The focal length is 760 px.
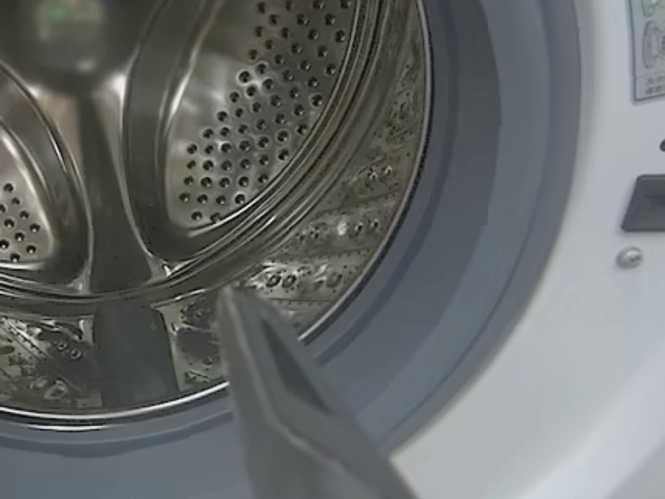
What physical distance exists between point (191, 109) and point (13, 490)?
15.73 inches

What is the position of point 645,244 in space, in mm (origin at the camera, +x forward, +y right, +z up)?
(335, 112, 1)

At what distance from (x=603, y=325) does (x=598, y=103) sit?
0.312 ft

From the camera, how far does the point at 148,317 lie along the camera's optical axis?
667 millimetres

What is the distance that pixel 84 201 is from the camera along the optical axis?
0.649m

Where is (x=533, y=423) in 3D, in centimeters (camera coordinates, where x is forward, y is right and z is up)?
(36.6, 8.2, -7.5)

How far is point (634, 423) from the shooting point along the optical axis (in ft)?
1.191

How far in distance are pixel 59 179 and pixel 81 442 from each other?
1.052 feet

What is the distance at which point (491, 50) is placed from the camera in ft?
0.924

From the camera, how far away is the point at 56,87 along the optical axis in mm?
594

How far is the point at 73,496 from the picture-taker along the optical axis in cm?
33.1

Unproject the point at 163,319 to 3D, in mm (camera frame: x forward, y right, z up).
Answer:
(667, -145, -62)

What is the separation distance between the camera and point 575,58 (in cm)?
29.0

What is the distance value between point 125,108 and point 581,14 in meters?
0.419

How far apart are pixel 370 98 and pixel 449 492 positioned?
38.8 cm

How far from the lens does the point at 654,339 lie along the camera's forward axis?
356 millimetres

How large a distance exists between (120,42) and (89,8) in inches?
1.44

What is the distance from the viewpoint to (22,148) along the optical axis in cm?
60.7
